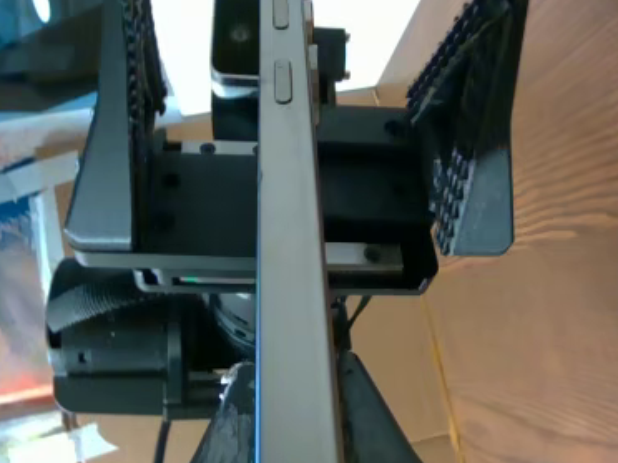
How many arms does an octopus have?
An octopus has eight arms.
Distance of the spot at pixel [407, 412] from the lens, in centimeters? Leave out the unit.
89.4
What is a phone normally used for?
It is normally used for calling, messaging and going online.
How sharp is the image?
Somewhat soft and blurry.
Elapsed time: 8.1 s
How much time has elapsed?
The elapsed time is 8.1 seconds.
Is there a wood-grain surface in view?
Yes, there is a brown wood-grain surface on the right.
What's the additional depth of the spot at pixel [140, 224] compared with the phone at pixel [296, 160], in centimeters? Leave out the unit.
5.9
